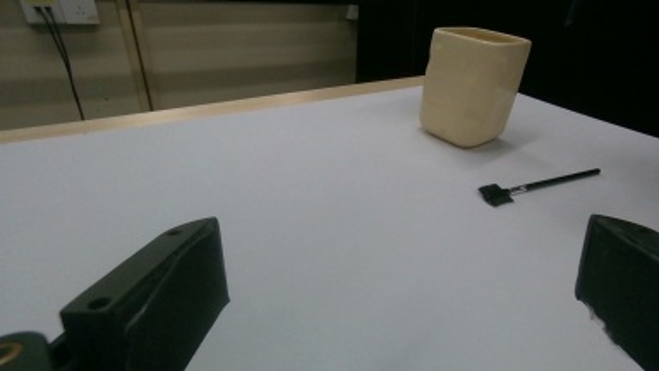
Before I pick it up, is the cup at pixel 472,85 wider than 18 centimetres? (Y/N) N
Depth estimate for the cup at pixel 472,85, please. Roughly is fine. 0.37 metres
